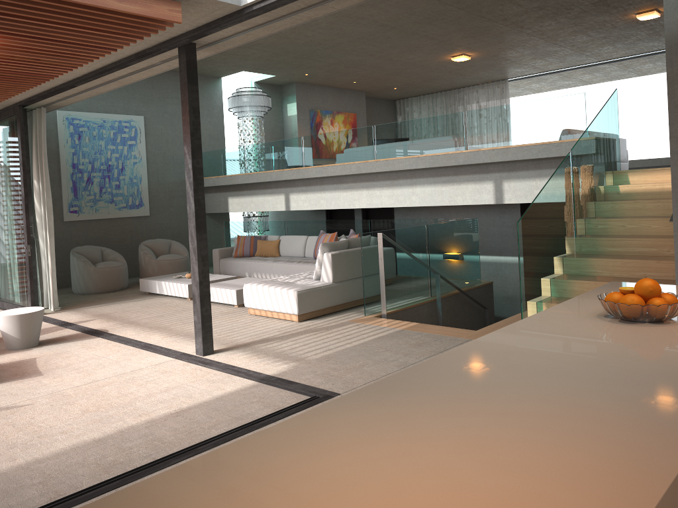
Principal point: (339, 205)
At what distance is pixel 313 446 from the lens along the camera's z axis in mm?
1278

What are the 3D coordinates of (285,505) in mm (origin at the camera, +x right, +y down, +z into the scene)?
(-95, 534, 1038)

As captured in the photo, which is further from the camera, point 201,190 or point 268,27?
point 201,190

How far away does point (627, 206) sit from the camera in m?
6.39

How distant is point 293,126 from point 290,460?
538 inches

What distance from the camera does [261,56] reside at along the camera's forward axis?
11.7 m

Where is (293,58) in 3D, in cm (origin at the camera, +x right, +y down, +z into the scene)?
(-93, -301, 1203)

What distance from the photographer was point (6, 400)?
4.57 metres

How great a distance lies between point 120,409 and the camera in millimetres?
4227

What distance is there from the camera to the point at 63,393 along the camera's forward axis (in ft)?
15.3

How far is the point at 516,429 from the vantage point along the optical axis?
4.29ft

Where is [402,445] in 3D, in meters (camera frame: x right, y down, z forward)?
(0.14, 0.52, 1.26)

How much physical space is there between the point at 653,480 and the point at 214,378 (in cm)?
424

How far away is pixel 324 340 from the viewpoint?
5855 millimetres

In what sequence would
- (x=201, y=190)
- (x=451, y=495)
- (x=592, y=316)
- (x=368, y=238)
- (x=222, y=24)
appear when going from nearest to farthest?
(x=451, y=495) → (x=592, y=316) → (x=222, y=24) → (x=201, y=190) → (x=368, y=238)

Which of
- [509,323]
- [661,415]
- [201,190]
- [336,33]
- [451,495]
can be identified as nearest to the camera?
[451,495]

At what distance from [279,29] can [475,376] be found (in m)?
4.19

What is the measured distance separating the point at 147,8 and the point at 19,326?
3957 mm

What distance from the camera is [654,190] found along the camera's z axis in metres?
6.49

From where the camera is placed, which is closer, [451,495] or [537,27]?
[451,495]

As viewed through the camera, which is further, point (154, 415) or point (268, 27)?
point (268, 27)

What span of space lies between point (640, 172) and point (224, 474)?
690 cm

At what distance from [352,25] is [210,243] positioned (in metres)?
5.97
